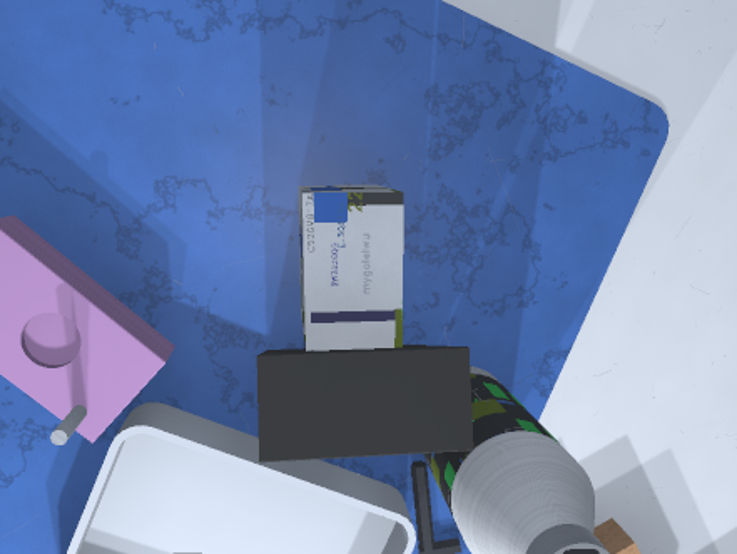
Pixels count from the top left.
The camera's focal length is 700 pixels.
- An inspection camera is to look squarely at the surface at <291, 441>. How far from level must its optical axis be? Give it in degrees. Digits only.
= 75
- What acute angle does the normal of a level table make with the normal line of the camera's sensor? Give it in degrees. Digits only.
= 12
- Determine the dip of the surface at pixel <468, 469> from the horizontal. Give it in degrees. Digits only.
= 89
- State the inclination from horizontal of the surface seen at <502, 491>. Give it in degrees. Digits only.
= 64
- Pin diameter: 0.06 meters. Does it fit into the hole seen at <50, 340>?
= no
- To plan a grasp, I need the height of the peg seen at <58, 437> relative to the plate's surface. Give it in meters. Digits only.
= 0.03
